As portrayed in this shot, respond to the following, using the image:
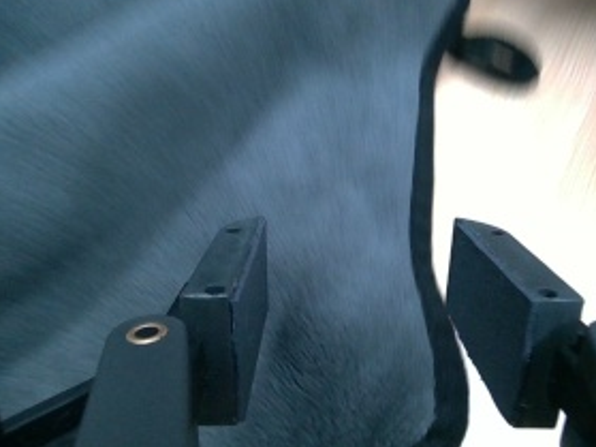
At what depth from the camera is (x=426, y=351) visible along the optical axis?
0.125m

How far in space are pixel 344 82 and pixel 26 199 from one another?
0.391ft

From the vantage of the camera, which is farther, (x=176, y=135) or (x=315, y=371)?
(x=176, y=135)

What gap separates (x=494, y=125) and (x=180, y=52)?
126 mm

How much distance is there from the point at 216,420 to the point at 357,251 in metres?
0.081

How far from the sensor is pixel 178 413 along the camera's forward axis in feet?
0.174

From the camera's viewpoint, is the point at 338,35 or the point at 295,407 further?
the point at 338,35

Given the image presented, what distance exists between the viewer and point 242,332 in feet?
0.254

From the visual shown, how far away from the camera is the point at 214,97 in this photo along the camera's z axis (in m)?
0.163

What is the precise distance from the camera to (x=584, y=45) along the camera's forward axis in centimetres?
22.3

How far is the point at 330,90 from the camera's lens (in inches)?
7.16

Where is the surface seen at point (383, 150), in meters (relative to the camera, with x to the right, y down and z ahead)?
(0.032, -0.027, 0.171)

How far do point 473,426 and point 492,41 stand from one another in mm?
177

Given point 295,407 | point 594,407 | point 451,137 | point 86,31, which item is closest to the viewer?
point 594,407

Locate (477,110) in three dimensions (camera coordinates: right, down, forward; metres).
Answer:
(0.076, -0.048, 0.194)

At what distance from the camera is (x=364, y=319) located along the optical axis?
0.130 m

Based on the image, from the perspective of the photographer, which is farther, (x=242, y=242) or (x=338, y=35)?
(x=338, y=35)

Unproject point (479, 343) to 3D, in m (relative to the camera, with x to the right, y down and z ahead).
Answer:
(0.033, 0.022, 0.083)

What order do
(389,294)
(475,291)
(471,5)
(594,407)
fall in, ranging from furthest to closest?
(471,5)
(389,294)
(475,291)
(594,407)

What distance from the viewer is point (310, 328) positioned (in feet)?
0.422

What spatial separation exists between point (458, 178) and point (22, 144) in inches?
5.66

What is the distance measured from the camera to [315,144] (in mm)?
171
